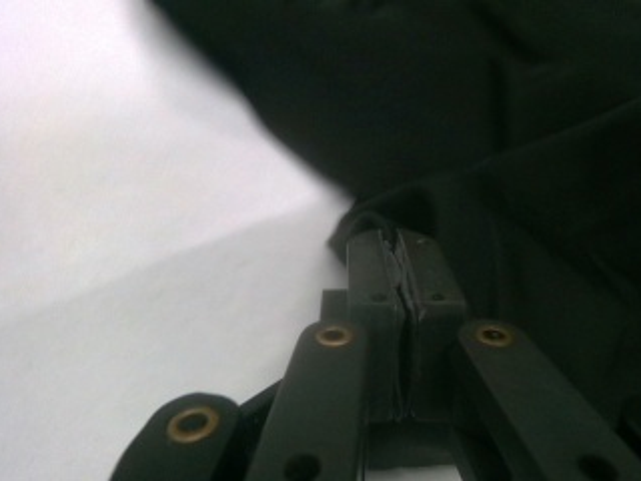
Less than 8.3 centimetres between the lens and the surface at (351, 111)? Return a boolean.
False
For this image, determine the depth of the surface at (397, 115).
The depth is 18.0 centimetres.
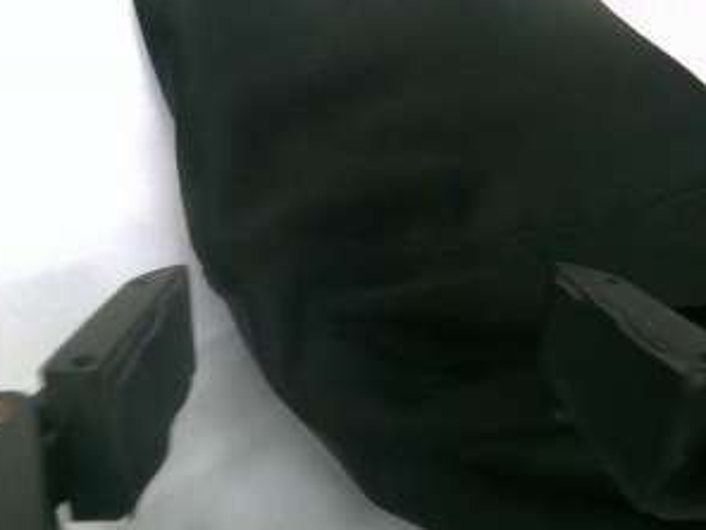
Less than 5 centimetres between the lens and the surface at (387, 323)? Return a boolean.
False
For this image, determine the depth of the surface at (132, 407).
The depth is 6.9 centimetres.
